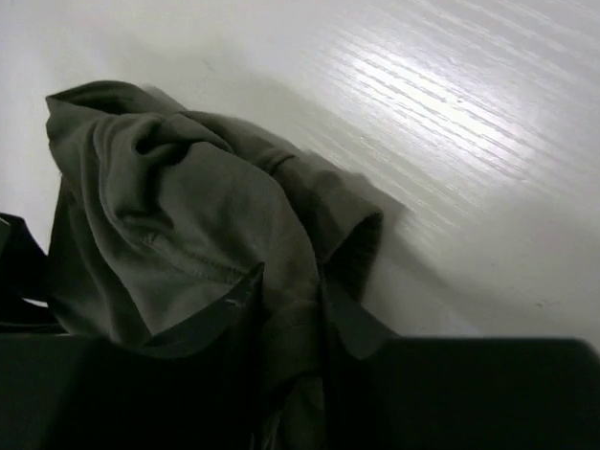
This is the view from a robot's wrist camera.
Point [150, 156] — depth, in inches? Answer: Around 6 in.
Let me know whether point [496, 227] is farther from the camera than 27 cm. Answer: No.
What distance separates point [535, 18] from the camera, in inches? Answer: Around 4 in.
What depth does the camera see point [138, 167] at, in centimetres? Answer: Around 16 cm.
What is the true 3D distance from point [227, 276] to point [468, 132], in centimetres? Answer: Around 10 cm.
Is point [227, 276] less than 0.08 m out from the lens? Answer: No.
